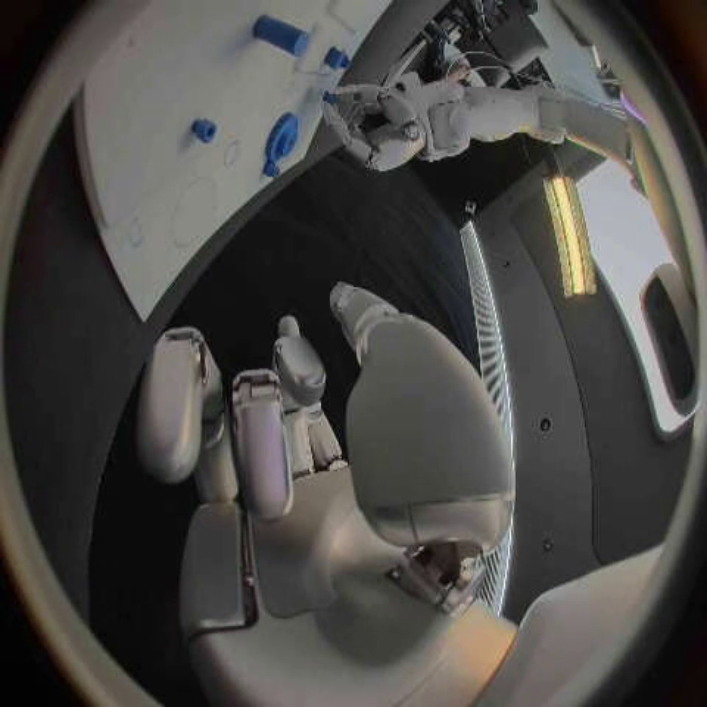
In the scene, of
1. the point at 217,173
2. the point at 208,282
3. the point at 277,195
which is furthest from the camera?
the point at 277,195

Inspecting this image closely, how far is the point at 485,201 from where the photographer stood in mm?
2400

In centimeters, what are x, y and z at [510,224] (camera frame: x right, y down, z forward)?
(224.3, -142.7, 196.7)

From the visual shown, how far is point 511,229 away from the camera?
6.338 ft

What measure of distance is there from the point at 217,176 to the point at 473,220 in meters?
3.689

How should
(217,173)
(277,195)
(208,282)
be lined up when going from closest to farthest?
1. (217,173)
2. (208,282)
3. (277,195)

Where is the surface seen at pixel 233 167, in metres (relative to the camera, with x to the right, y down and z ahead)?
(-0.129, -0.168, 0.163)

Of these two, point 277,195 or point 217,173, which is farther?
point 277,195

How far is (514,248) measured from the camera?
1.838 m

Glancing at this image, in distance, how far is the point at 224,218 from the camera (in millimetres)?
212

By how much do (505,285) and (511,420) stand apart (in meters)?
1.287

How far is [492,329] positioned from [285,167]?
218.0cm

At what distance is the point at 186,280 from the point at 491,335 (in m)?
2.235

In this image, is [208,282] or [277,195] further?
[277,195]

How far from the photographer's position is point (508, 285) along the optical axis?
1793 mm

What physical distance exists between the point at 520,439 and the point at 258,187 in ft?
6.600

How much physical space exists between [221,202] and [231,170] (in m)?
0.037

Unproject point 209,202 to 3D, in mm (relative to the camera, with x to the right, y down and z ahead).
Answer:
(-154, -134, 163)

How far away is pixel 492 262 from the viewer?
2074 millimetres

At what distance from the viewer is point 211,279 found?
0.254m

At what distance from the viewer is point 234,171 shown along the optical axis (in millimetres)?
171

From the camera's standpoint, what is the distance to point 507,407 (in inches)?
55.82
